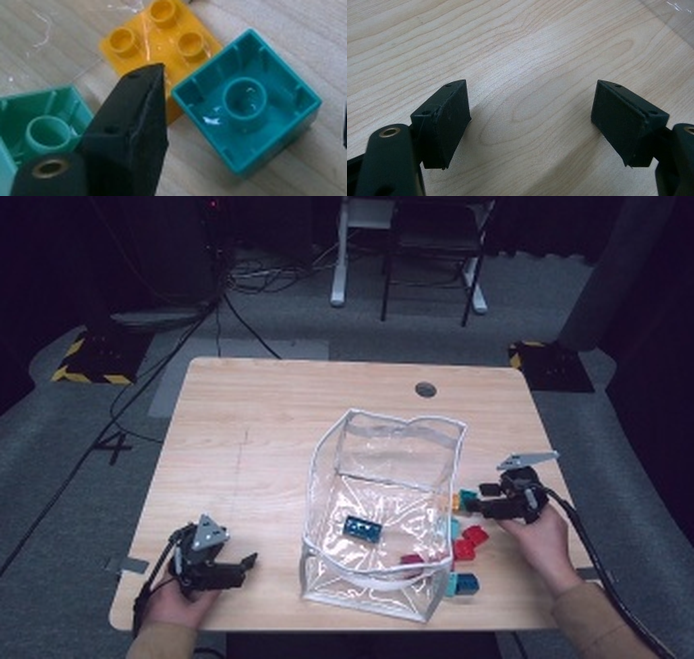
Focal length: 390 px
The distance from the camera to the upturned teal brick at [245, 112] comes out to 115mm.
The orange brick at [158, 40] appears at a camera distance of 126mm.
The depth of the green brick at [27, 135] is 123mm.
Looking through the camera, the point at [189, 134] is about 135mm away.
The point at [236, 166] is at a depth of 106mm.
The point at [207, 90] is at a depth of 118mm.
